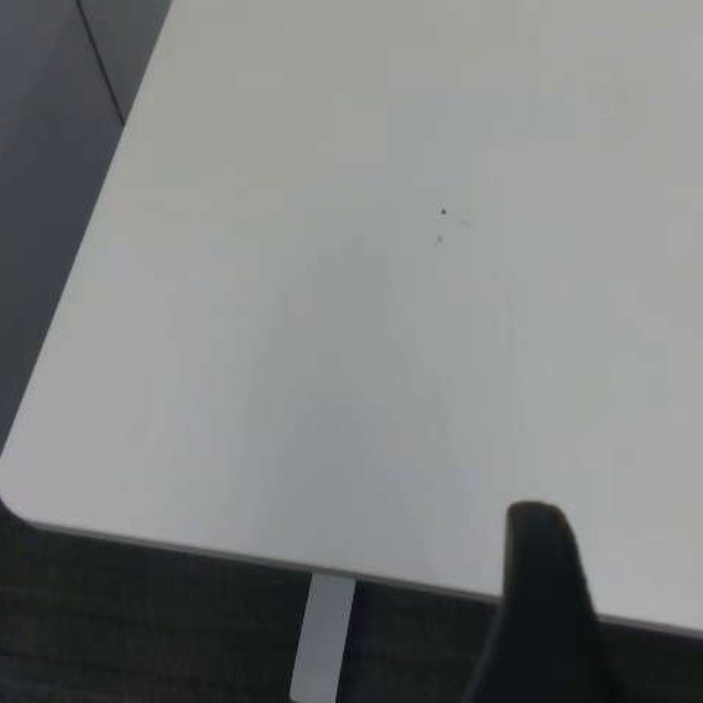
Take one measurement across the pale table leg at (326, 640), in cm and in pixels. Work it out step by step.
Physical size ≈ 5.8 cm
Edges: (300, 636), (344, 644)
Apparent size = √((344 − 300)² + (644 − 636)²) = 45 px
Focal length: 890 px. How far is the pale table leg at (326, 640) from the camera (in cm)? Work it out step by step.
Depth = focal length × physical size ÷ apparent size = 890 × 5.8 ÷ 45 = 114.7 cm
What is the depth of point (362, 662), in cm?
119.9
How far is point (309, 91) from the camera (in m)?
0.615
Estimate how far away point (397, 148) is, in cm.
59.4
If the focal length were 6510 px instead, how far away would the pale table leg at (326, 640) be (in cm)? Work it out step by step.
Depth = focal length × physical size ÷ apparent size = 6510 × 5.8 ÷ 45 = 839.1 cm
